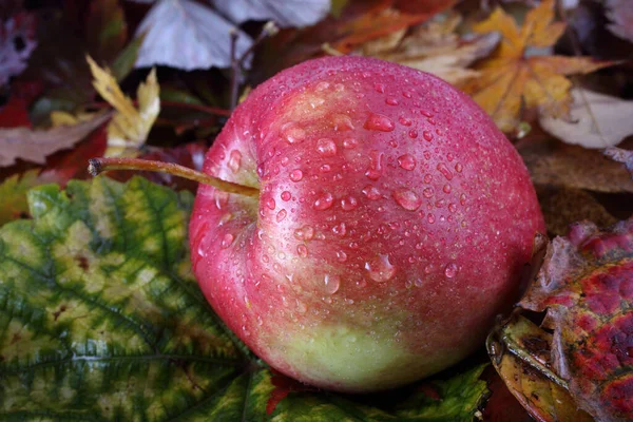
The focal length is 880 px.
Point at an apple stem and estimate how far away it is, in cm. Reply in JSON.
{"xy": [172, 170], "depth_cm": 18.1}
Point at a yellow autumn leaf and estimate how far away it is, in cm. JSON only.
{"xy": [127, 114], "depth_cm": 24.4}
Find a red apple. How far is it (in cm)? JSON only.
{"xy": [361, 225], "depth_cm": 16.8}
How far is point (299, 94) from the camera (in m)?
0.179
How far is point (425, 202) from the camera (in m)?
0.170
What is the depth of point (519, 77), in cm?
24.9
